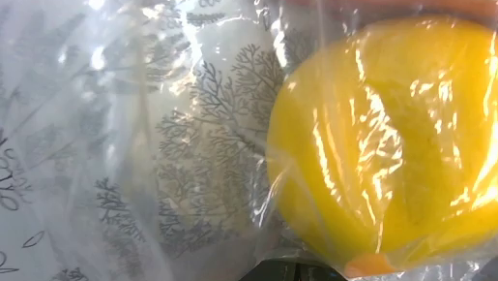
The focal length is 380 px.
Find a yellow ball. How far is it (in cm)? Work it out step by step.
Pixel: (407, 130)
Opposite edges: (372, 25), (439, 255)
Span in pixels = √((439 - 372)² + (255 - 25)²) = 240 px
True span ≈ 6.9 cm
Distance from the camera = focal length · true span / span in pixels = 380 · 6.9 / 240 = 10.9 cm
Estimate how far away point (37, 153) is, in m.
0.096
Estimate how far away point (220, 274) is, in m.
0.151
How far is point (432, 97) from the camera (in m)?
0.103
